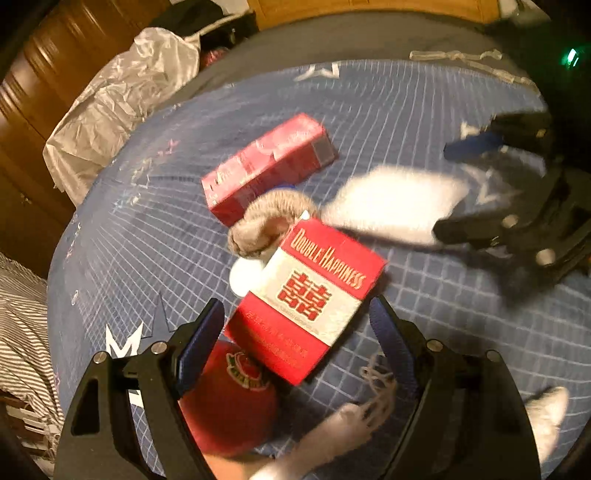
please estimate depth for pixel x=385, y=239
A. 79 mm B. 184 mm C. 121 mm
C
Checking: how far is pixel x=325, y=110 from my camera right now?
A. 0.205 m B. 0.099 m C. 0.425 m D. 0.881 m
A
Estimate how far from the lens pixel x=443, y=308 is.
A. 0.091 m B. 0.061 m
A
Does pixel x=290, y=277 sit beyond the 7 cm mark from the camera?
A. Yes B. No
A
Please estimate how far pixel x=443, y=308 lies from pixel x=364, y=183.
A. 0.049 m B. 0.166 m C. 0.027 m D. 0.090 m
D
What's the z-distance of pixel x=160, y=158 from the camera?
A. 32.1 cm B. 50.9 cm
A
